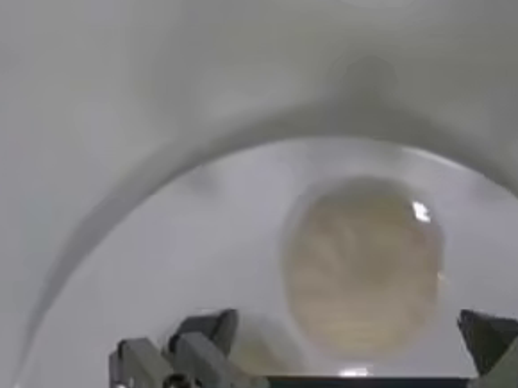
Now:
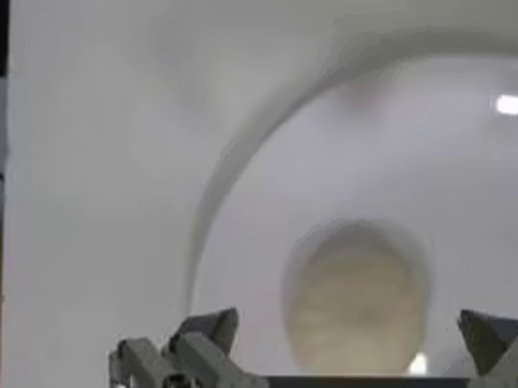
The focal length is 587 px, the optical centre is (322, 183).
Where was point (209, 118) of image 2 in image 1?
[62, 180]
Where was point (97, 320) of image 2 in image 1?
out of view
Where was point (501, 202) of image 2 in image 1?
[393, 306]
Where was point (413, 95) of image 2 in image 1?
[301, 177]
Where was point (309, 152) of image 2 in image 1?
[173, 233]
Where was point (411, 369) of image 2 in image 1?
out of view
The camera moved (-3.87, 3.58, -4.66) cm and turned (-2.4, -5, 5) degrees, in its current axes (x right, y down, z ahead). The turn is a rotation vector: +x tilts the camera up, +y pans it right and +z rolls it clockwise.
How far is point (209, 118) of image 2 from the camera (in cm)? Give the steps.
Same point in image 1: (62, 180)
Lens distortion: small
With the camera's turn undone = (62, 180) rotated by (2.4, 5, -5) degrees = (121, 176)
Disparity in x = 121 - 209 = -88 px
Pixels from centre = 121 - 322 = -201 px
Depth = (focal length * move right - pixels from centre * move ahead) / disparity = (587 * (-3.87) - (-201) * (-4.66)) / (-88) = (-2271.69 - 936.66) / (-88) = -3208.35 / (-88) = 36.5 cm
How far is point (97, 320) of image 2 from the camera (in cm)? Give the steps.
Same point in image 1: out of view, so can't triangulate
Depth by eye: about 35.2 cm
